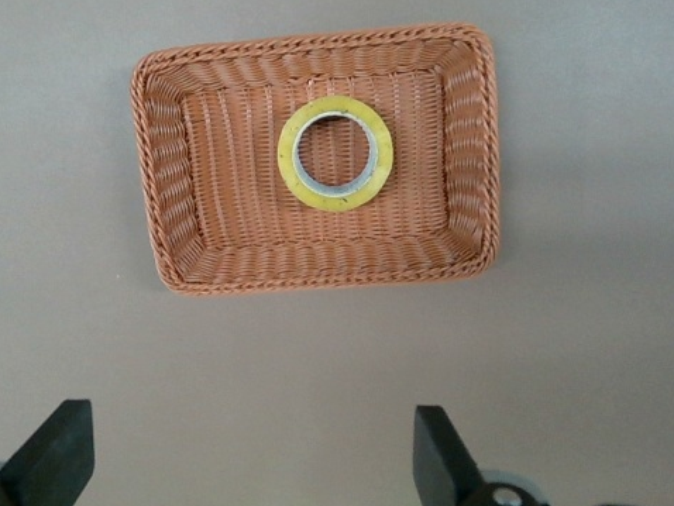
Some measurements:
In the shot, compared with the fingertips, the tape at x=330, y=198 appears higher.
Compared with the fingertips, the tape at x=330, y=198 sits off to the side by 51 millimeters to the right.
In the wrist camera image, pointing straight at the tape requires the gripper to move up.
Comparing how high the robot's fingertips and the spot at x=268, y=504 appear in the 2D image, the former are higher.
